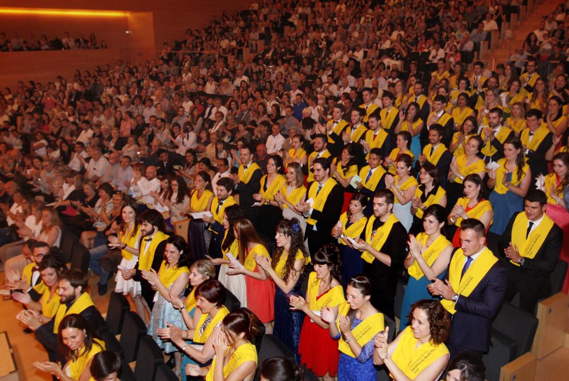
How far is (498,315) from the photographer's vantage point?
4.11 m

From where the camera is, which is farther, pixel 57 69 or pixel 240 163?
pixel 57 69

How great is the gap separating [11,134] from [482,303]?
467 inches

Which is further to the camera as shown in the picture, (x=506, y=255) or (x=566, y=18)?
(x=566, y=18)

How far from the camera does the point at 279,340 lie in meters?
3.78

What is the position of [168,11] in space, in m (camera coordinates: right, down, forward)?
(-4.75, -7.36, 20.14)

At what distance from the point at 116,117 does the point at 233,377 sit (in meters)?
10.2

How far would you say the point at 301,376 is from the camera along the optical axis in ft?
9.67

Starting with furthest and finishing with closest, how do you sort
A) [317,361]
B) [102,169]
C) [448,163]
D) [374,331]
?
[102,169] → [448,163] → [317,361] → [374,331]

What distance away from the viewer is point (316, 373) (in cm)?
403

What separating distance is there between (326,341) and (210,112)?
28.7 ft

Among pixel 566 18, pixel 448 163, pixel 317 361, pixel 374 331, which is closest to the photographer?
pixel 374 331

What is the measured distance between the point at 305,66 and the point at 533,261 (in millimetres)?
10050

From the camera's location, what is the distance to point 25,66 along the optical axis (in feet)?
56.4

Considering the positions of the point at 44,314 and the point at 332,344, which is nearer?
the point at 332,344

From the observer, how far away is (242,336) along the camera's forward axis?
3.30 m

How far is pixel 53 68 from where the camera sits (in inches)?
706

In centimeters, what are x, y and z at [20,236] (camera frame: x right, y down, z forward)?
(-385, 67, 717)

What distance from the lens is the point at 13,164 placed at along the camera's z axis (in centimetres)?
984

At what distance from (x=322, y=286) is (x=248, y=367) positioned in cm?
98

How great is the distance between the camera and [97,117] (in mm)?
12781

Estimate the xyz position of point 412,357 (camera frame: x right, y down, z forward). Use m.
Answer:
(0.83, 1.08, 3.18)

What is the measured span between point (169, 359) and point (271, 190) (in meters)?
2.33
